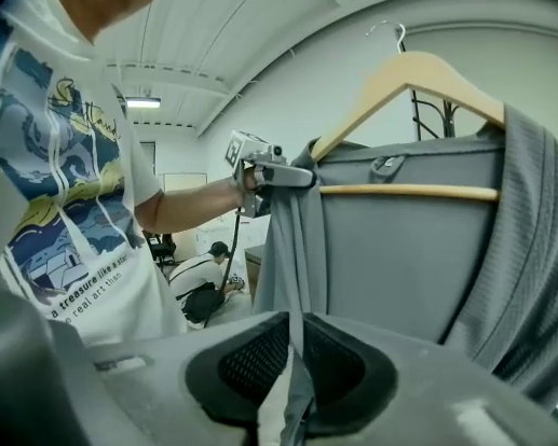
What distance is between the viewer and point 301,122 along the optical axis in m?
1.362

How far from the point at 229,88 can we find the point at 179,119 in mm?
1677

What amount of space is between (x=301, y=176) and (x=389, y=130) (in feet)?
3.478

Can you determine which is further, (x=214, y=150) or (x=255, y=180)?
(x=214, y=150)

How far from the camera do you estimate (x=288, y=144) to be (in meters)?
1.512

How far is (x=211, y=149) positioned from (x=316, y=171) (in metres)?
3.502

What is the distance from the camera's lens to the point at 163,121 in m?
2.855

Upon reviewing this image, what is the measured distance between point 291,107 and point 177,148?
10.214ft

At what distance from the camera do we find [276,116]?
1.597 meters

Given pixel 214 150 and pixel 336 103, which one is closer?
pixel 336 103

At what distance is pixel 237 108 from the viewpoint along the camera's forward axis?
86.36 inches

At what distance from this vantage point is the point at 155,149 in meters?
3.055

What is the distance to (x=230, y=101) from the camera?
2.346m

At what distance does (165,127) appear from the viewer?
3056mm

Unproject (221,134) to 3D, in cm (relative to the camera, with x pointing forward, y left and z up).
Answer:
(266.4, 103.4, 157.3)

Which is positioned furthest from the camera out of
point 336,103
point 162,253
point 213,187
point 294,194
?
point 162,253

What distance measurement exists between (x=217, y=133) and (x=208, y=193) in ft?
10.240

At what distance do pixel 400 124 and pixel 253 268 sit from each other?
146.2 centimetres

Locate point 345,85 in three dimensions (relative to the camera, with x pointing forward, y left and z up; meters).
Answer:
(1.002, -0.496, 1.095)

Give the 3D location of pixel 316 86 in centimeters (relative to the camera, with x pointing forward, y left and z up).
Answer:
(119.0, -30.5, 122.3)

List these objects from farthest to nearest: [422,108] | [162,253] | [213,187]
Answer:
[162,253], [422,108], [213,187]

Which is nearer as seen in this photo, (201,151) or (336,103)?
(336,103)

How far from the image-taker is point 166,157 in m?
3.210
